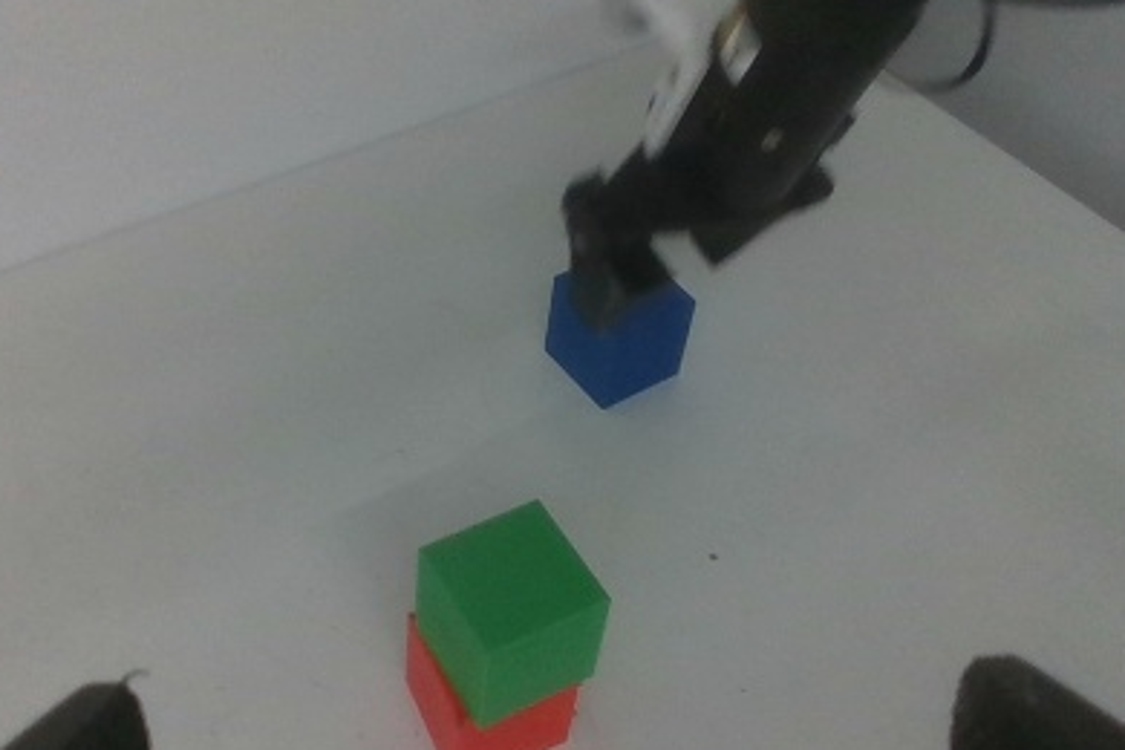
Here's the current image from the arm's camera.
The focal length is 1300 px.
Between the green cube at (506,589) and the blue cube at (621,359), the one closer to the camera is the green cube.
For the green cube at (506,589), the width is 0.07 m.
The red cube at (474,748) sits 0.49 m from the camera.
